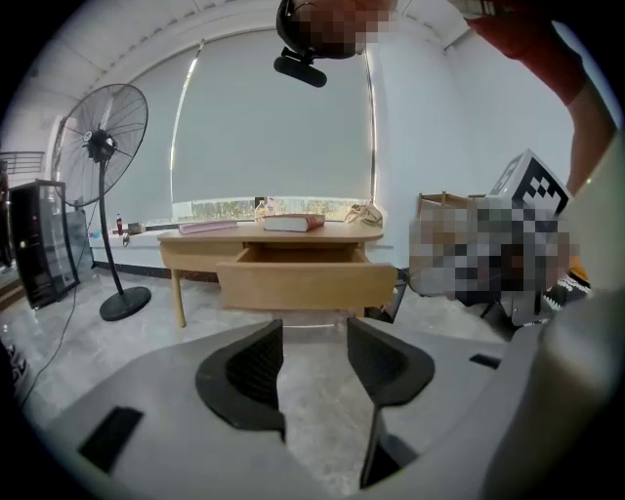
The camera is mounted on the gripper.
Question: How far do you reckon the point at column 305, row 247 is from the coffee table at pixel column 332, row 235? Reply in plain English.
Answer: Straight-line distance, the point at column 305, row 247 to the coffee table at pixel column 332, row 235: 17.3 centimetres.

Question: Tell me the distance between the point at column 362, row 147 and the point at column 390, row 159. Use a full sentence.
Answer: In the real scene, the point at column 362, row 147 and the point at column 390, row 159 are separated by 27.5 centimetres, point to point.

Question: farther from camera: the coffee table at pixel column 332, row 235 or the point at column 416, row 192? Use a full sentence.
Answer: Ranking the coffee table at pixel column 332, row 235 and the point at column 416, row 192 by depth, the farther comes out as the point at column 416, row 192.

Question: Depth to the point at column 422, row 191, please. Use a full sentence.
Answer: The camera sees the point at column 422, row 191 at a depth of 97.4 centimetres.

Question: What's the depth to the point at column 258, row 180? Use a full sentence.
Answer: Looking through the camera, the point at column 258, row 180 is about 101.1 centimetres away.

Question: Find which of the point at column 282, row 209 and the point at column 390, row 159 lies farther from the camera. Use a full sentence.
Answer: Comparing the point at column 390, row 159 and the point at column 282, row 209, the more distant object is the point at column 282, row 209.

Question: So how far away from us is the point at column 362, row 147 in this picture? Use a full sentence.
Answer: The z-distance from the camera to the point at column 362, row 147 is 103.4 centimetres.

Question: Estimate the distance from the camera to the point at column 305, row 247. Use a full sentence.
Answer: Looking through the camera, the point at column 305, row 247 is about 57.1 centimetres away.

